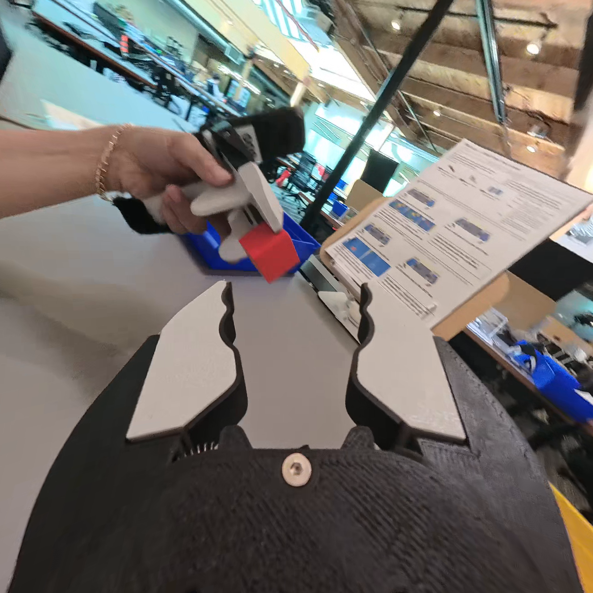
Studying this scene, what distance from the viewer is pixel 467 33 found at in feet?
11.687

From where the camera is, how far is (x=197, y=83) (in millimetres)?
4847

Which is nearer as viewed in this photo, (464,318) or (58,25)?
(464,318)

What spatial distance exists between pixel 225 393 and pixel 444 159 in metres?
0.739

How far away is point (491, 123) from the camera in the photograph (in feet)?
14.380

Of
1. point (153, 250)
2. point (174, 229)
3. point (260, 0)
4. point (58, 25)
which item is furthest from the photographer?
point (260, 0)

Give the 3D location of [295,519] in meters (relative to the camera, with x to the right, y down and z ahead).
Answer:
(0.000, 0.039, 0.043)

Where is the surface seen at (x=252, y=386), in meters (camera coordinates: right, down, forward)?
(-0.057, 0.117, 0.322)

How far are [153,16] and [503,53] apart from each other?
19.167ft

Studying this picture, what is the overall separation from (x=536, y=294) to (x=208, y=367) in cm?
181.2

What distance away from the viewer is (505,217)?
0.498 meters

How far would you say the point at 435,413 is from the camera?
6.4 cm

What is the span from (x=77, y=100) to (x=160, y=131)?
949mm

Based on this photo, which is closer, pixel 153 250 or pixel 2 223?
pixel 2 223

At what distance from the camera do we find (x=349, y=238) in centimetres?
59.6

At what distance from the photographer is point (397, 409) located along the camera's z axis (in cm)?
6.5

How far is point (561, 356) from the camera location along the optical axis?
3184 millimetres
